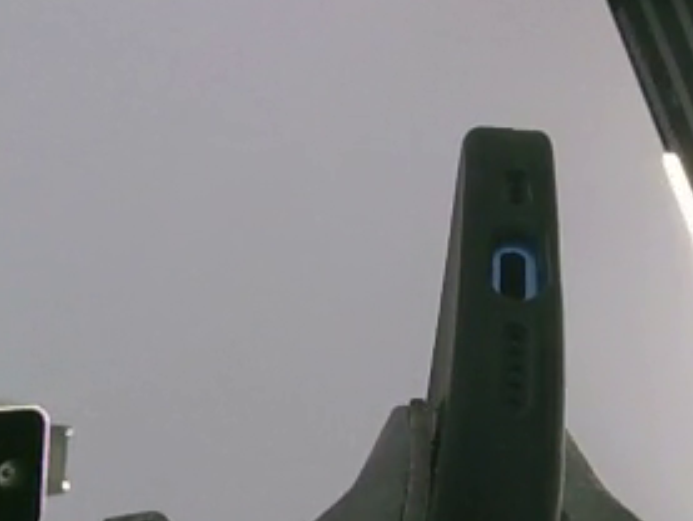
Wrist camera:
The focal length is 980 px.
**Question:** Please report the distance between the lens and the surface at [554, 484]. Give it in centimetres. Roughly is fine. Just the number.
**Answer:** 9

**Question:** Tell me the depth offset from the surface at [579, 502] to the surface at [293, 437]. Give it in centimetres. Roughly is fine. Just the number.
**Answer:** 73

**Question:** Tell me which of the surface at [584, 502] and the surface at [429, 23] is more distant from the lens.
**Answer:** surface at [429, 23]

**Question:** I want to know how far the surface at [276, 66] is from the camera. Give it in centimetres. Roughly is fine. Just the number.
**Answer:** 86

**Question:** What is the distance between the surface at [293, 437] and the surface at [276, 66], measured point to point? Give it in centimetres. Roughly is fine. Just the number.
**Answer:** 31

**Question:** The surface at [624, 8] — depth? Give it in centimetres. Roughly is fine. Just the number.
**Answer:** 317

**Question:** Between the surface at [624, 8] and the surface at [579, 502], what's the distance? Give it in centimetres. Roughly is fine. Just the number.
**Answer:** 331

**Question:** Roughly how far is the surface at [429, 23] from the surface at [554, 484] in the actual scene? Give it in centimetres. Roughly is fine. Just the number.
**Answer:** 83

